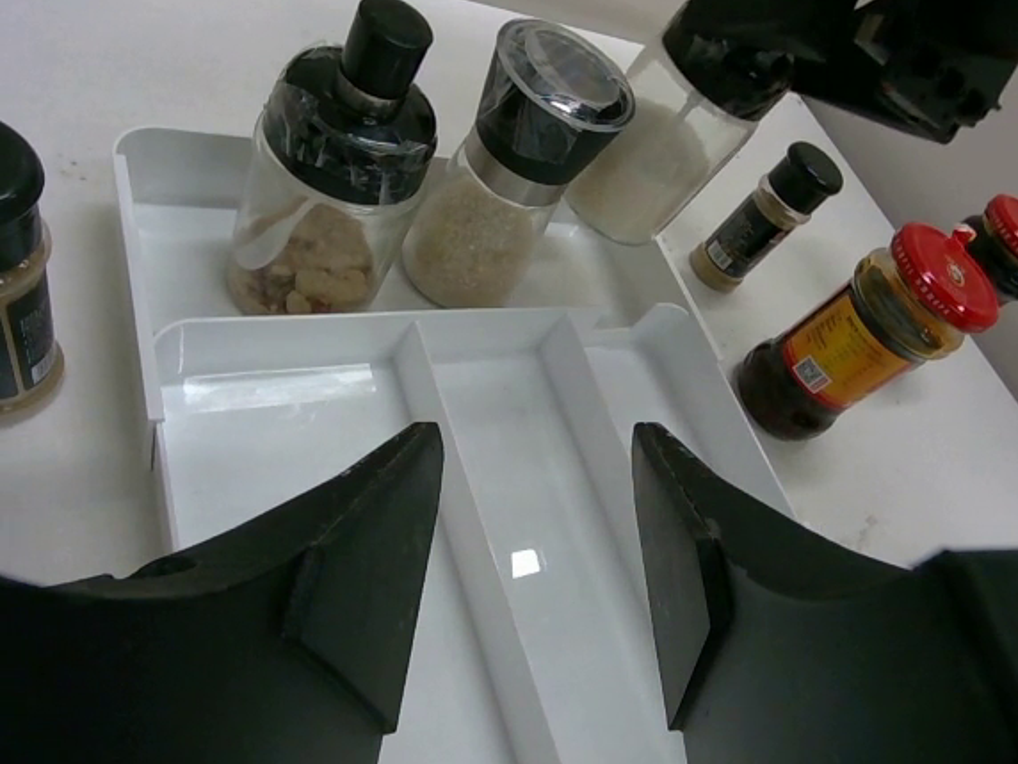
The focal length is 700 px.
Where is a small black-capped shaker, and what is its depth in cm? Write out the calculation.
Position in the image: (805, 180)
Edges: (702, 281), (826, 157)
Apparent size = √((826 - 702)² + (281 - 157)²) = 175 px
Real size ≈ 10.9 cm
Depth = focal length × real size / apparent size = 700 × 10.9 / 175 = 43.6 cm
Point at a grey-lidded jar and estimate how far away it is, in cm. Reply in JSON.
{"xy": [556, 102], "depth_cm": 25.7}
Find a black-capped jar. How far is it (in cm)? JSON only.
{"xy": [29, 349], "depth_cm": 21.7}
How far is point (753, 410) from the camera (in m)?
0.42
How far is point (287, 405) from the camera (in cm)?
28.3
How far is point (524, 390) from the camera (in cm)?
34.5
